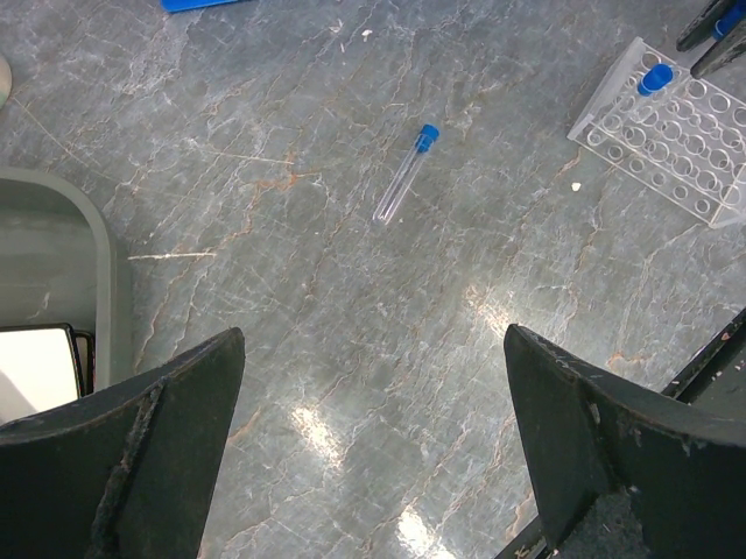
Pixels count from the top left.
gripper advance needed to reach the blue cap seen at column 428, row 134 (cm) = 21.8
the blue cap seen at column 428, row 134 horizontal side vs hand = right
